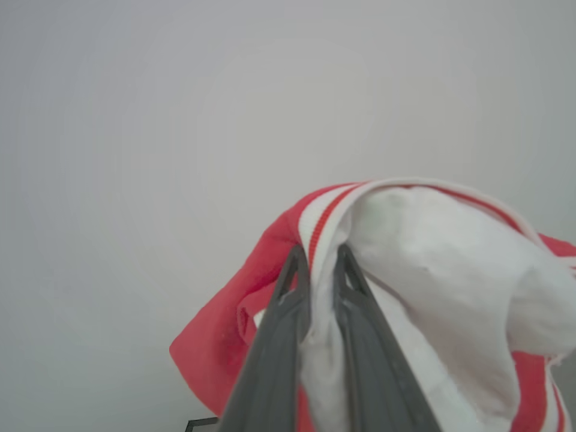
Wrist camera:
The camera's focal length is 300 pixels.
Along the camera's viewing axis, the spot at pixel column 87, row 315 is 0.497 meters out.
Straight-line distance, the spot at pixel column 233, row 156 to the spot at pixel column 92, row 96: 0.208 meters.
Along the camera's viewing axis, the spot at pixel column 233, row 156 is 0.443 meters out.
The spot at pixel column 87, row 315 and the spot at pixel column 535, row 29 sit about 0.758 meters from each other.
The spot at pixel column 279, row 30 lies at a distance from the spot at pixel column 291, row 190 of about 0.213 meters.
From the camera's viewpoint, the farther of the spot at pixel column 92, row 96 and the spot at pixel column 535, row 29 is the spot at pixel column 92, row 96.
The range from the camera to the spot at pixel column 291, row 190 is 0.452 meters.
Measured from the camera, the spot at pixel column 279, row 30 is 0.368 meters away.
